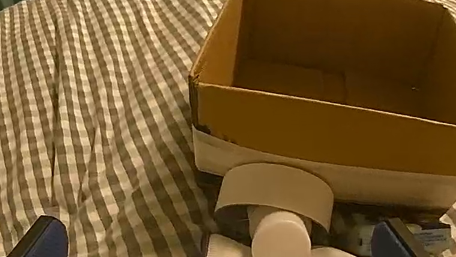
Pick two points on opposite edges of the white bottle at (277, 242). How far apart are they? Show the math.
Physical span ≈ 3.2 cm
Endpoints: (251, 242), (311, 243)
Apparent span = √((311 - 251)² + (243 - 242)²) = 60 px
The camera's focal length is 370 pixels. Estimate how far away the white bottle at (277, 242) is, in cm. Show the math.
Depth = focal length · physical span / apparent span = 370 · 3.2 / 60 = 19.7 cm
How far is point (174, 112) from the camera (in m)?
0.363
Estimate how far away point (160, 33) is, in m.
0.494
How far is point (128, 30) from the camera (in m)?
0.500
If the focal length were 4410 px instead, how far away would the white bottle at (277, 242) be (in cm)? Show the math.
Depth = focal length · physical span / apparent span = 4410 · 3.2 / 60 = 235.2 cm
